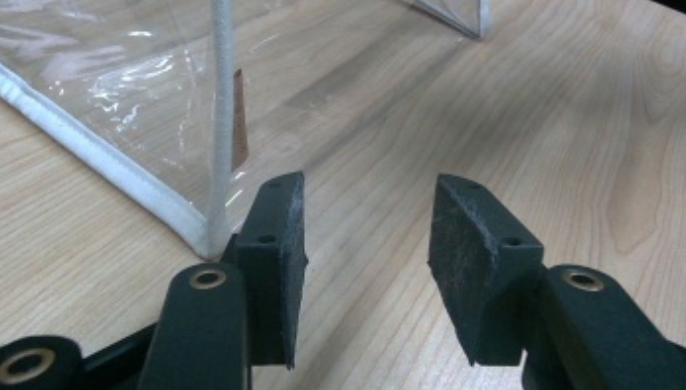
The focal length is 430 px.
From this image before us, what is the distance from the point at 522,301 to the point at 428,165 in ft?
0.439

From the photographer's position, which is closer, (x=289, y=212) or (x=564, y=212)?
(x=289, y=212)

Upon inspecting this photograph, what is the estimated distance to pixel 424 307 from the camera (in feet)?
0.496

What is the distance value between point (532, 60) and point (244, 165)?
216 millimetres

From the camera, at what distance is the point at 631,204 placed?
0.210m

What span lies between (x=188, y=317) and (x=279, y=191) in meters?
0.036

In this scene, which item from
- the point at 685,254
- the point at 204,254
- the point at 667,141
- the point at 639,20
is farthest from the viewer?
the point at 639,20

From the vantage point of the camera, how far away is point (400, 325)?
5.70 inches

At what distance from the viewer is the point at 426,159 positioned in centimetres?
20.3

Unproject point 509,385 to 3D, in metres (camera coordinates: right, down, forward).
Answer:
(0.053, 0.061, 0.139)

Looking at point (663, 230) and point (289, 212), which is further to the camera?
point (663, 230)

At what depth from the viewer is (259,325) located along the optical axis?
0.077 metres

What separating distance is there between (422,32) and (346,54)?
67 millimetres

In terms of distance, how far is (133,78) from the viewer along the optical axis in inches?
7.89

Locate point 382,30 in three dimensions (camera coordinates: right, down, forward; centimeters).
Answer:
(2.5, -10.6, 27.8)

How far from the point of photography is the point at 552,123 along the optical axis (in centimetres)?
24.4

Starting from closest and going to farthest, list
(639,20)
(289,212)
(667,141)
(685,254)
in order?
(289,212), (685,254), (667,141), (639,20)

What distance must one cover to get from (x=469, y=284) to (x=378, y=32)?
0.760ft

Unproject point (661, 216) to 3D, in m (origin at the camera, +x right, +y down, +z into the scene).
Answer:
(0.153, 0.010, 0.209)

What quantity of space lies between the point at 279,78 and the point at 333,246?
106mm

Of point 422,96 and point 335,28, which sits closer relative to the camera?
point 422,96

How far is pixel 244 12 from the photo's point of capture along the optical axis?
10.24 inches

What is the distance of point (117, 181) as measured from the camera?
15.4cm
